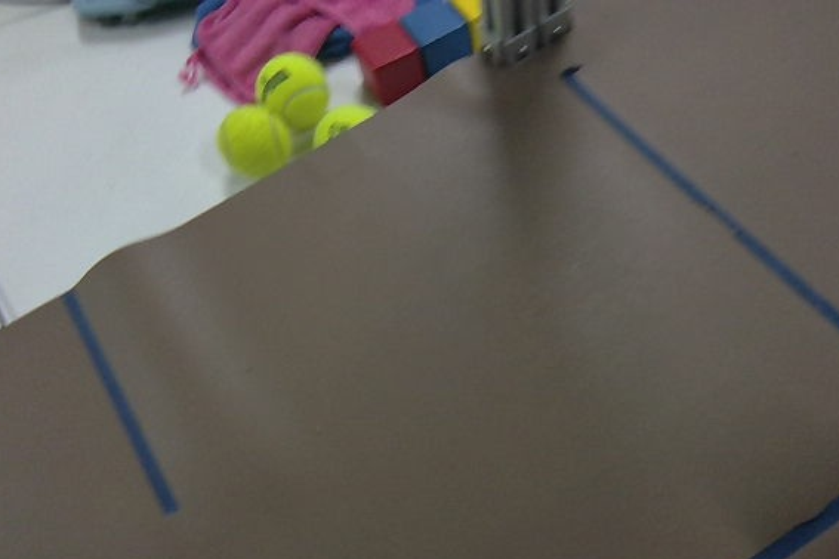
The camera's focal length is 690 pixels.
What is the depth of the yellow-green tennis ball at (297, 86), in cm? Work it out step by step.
True size ≈ 5.7 cm
Endpoints: (275, 113), (317, 63)
Size in pixels = √((317 - 275)² + (113 - 63)²) = 65 px
Depth = focal length · true size / size in pixels = 690 · 5.7 / 65 = 60.5 cm
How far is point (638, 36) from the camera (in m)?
0.459
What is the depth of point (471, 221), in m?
0.431
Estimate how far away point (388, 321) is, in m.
0.417
